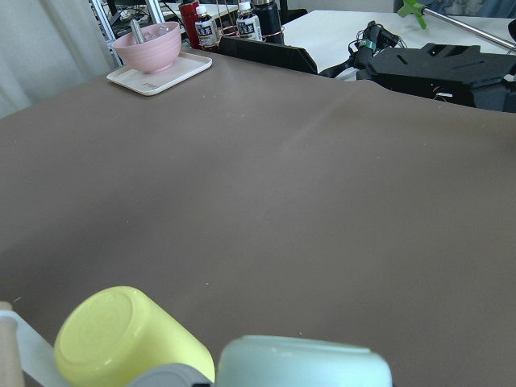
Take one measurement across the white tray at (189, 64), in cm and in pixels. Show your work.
Real size ≈ 26.5 cm
Edge pixels: (120, 84), (211, 62)
Size in the image = √((211 - 120)² + (84 - 62)²) = 94 px
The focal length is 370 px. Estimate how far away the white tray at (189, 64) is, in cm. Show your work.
Depth = focal length × real size / size in the image = 370 × 26.5 / 94 = 104.3 cm
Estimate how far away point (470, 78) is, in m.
0.607
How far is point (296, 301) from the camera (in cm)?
37.9
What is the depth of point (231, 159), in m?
0.620
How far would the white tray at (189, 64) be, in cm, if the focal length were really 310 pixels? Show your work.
Depth = focal length × real size / size in the image = 310 × 26.5 / 94 = 87.4 cm
